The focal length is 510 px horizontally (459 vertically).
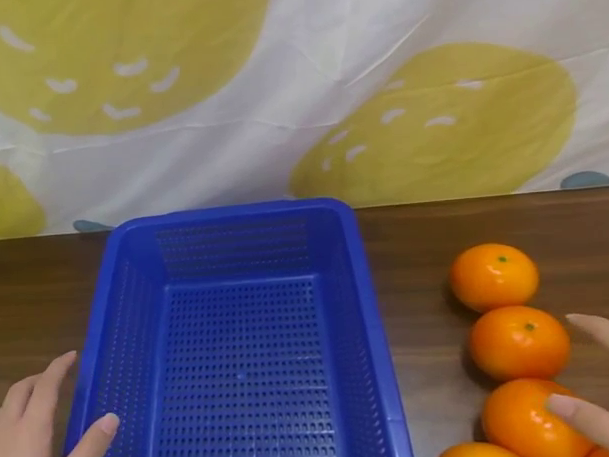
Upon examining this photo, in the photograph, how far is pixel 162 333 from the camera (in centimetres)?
56.3

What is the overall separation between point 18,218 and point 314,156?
0.41 meters

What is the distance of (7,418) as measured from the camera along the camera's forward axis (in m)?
0.33

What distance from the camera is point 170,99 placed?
19.51 inches

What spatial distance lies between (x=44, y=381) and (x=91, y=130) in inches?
11.29

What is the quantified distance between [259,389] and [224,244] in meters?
0.18

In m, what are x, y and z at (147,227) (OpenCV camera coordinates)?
(-0.175, -0.003, 0.555)

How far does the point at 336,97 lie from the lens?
50.4 cm

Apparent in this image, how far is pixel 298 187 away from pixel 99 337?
1.032 ft

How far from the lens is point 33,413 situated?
33.0 centimetres

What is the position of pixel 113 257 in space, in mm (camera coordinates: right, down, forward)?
(-203, 34, 522)

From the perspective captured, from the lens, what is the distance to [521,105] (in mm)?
592

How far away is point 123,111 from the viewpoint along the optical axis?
49.2cm

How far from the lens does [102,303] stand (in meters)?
0.48

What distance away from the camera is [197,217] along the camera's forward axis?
564 millimetres

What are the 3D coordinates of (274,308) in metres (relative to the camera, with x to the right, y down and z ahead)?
(-0.035, 0.101, 0.589)

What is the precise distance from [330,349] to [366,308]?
0.10 m
